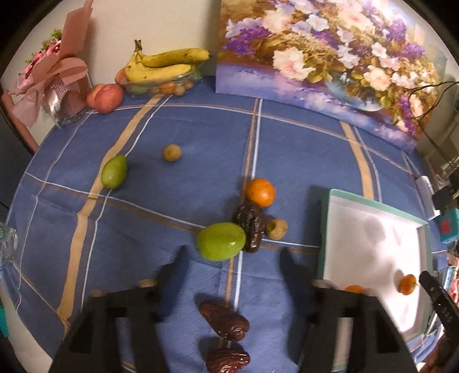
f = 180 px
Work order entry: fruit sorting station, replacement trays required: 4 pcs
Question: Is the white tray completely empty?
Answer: No, there are small orange fruits in it.

Question: Quick check: width of the smooth oval green fruit located at (221, 241), in centimetres?
Answer: 5.0

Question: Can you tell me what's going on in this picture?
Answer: Small fruits and dark, wrinkled date-like pieces are scattered on a blue striped cloth beside a white tray, with more fruit and a floral-patterned area along the back.

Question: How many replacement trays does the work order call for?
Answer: The work order calls for 4 pcs.

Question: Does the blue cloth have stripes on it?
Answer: Yes, tan stripes.

